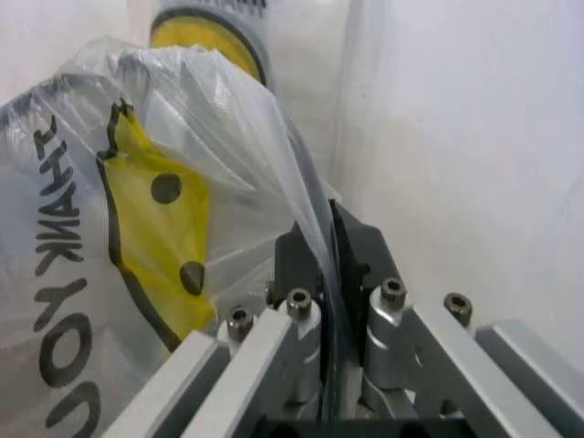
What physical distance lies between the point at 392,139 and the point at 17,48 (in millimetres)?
720

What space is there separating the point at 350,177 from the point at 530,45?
0.189 meters

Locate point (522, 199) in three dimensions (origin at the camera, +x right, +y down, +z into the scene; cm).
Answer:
(23.6, -1.6, 29.3)

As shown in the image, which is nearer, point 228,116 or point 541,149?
point 228,116

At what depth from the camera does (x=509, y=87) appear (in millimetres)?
266

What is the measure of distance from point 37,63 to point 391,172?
0.668m

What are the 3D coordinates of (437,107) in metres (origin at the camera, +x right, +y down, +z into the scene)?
(0.151, -0.086, 0.297)

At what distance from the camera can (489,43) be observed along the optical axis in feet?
0.856

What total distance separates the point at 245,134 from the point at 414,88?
0.752ft

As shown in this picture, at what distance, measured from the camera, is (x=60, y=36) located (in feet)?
1.657

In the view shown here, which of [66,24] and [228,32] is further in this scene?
[66,24]

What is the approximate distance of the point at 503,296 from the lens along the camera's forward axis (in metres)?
0.336

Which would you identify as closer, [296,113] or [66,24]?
[296,113]

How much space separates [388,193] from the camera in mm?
351

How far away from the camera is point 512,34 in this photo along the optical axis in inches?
9.94

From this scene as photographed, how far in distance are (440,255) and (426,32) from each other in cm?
18.8

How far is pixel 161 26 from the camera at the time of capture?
0.334 meters

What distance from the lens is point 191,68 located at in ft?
0.493

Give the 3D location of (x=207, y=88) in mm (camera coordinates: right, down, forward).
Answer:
(-41, -50, 148)

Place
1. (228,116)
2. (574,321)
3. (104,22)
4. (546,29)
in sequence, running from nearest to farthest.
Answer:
(228,116) → (546,29) → (574,321) → (104,22)

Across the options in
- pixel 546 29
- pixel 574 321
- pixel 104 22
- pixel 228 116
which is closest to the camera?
pixel 228 116

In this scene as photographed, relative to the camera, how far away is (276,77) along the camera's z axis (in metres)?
0.331

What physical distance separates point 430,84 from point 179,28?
0.274 metres
